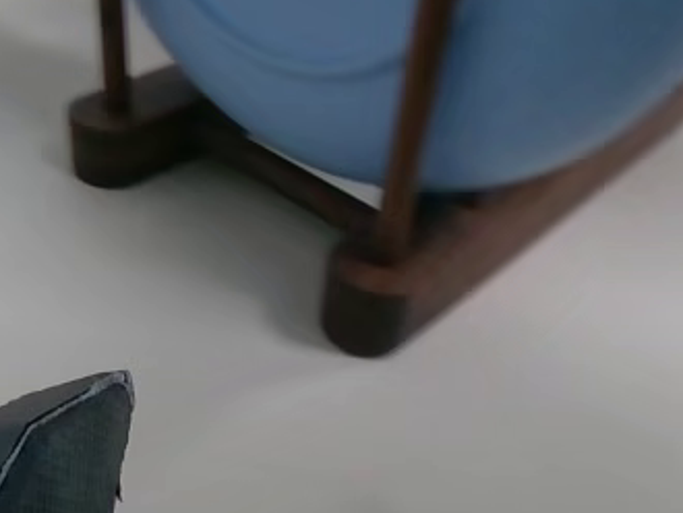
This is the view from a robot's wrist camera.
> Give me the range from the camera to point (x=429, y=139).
About 17.6 centimetres.
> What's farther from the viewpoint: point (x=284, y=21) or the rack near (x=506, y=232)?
The rack near (x=506, y=232).
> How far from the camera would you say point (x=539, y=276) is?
About 23.3 centimetres.
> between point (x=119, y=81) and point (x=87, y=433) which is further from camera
Point (x=119, y=81).
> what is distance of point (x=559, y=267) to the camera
About 23.7 centimetres.
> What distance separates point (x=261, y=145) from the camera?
About 23.2 centimetres.
